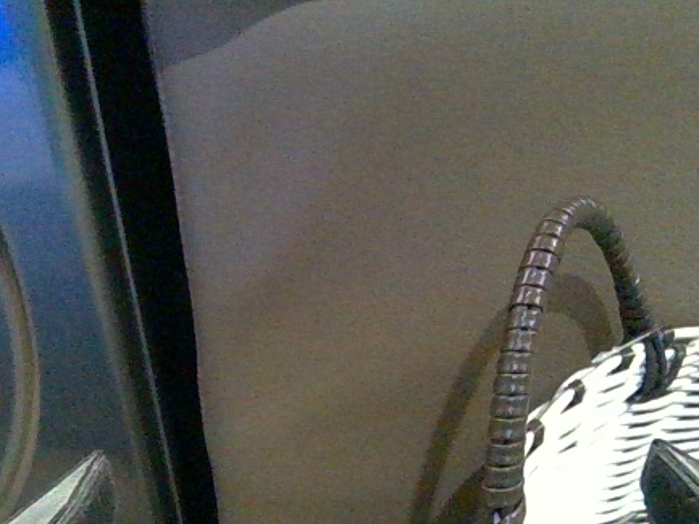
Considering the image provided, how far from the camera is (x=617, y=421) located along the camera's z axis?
0.307 m

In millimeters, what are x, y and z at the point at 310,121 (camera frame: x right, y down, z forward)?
(-17, -61, 287)

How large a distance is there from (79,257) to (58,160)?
4.7cm

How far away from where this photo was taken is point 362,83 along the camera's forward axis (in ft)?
0.916

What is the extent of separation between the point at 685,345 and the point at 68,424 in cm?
32.0

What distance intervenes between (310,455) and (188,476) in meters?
0.090

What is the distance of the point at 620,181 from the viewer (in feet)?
0.977

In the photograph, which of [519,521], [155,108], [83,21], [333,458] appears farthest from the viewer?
[333,458]

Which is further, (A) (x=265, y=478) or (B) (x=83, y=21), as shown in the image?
(A) (x=265, y=478)

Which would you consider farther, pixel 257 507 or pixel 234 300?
pixel 257 507

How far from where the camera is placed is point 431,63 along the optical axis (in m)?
0.276

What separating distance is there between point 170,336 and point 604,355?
0.225 meters

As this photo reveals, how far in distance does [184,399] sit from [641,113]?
28.2 cm

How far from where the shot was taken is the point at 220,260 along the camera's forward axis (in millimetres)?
319

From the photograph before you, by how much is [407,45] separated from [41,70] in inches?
5.85

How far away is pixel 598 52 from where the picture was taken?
0.275 meters

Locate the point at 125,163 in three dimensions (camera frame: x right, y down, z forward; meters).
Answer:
(-0.106, -0.047, 0.303)

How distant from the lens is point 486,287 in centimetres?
32.1

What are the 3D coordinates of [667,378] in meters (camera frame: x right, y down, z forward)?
(0.149, 0.055, 0.306)

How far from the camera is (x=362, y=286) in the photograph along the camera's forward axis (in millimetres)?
321

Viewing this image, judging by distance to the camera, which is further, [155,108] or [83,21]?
[155,108]

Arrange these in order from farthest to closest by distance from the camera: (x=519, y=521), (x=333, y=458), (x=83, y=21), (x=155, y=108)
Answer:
(x=333, y=458) → (x=155, y=108) → (x=83, y=21) → (x=519, y=521)

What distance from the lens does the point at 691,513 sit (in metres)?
0.088
